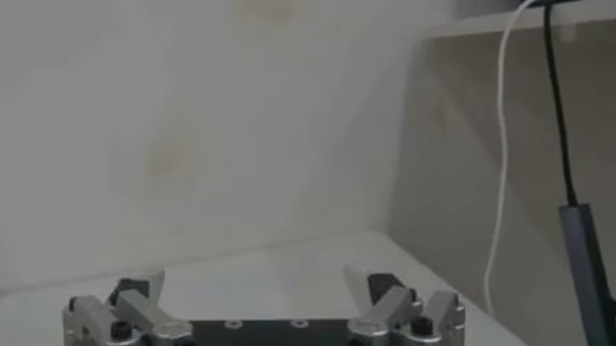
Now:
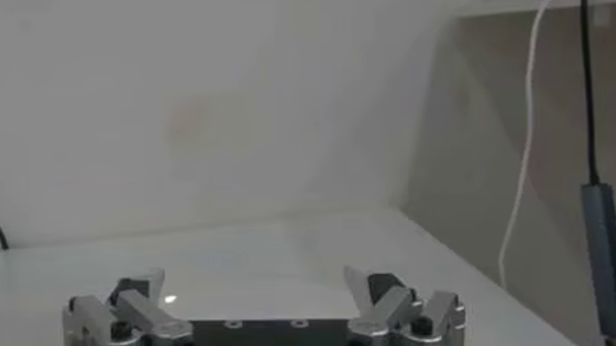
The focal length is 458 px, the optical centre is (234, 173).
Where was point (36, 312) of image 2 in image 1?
out of view
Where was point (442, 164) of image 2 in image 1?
[423, 184]
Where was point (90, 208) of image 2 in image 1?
[69, 250]
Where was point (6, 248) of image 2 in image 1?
out of view
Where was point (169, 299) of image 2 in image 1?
hidden
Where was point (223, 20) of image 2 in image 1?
[195, 53]
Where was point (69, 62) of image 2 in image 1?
[41, 104]
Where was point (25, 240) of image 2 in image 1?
[2, 286]
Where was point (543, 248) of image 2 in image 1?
[531, 263]
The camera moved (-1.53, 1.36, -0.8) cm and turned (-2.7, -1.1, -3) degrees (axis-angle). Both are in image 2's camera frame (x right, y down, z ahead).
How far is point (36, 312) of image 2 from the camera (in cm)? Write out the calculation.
Match in image 1: out of view, so can't triangulate
Depth by eye ≈ 44.5 cm
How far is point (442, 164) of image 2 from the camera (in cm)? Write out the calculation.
Match in image 1: (423, 184)
Lens distortion: small
Without the rotation = (423, 184) rotated by (2.7, 1.1, 3) degrees = (433, 173)
Disparity in x = 433 − 442 = -9 px, too small to triangulate
Depth by eye ≈ 65.3 cm
